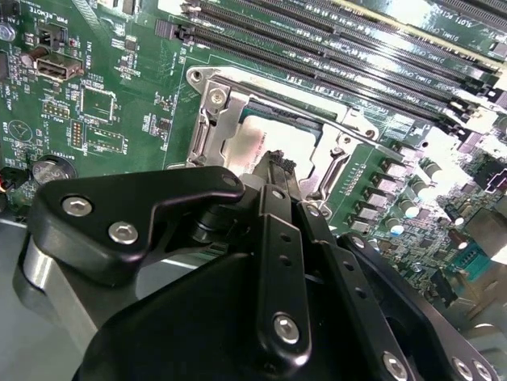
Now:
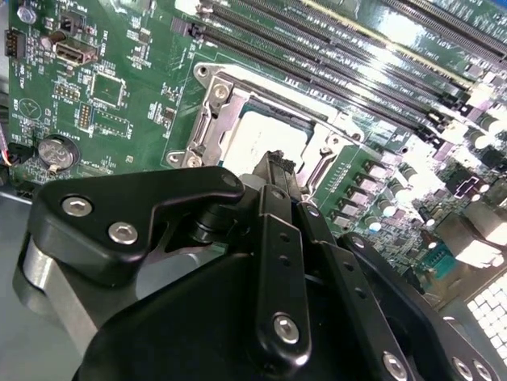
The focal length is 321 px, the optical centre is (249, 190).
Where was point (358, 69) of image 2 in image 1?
[367, 60]
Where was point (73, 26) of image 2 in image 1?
[52, 40]
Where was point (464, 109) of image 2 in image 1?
[492, 94]
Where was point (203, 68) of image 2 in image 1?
[196, 72]
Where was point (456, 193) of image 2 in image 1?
[487, 188]
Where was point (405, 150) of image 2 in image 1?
[426, 144]
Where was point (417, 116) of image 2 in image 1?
[437, 106]
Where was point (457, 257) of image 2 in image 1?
[491, 257]
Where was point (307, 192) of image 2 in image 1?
[320, 197]
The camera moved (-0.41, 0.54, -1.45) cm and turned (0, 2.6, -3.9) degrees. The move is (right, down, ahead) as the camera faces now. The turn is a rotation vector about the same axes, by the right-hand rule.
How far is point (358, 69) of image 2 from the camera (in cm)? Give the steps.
Match in image 1: (367, 60)
Lens distortion: small
With the camera's turn undone = (367, 60) rotated by (0, -2.6, 3.9) degrees = (359, 70)
Disparity in x = 359 − 358 = 1 px, too small to triangulate
Depth by eye ≈ 16.4 cm
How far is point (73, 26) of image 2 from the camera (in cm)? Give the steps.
Match in image 1: (52, 40)
Lens distortion: small
With the camera's turn undone = (52, 40) rotated by (0, -2.6, 3.9) degrees = (42, 22)
Disparity in x = 42 − 73 = -31 px
Pixels from centre = 42 − 249 = -207 px
Depth = (focal length × move right − pixels from centre × move ahead) / disparity = (321 × (-0.41) − (-207) × (-1.45)) / (-31) = (-131.61 − 300.15) / (-31) = -431.76 / (-31) = 13.9 cm
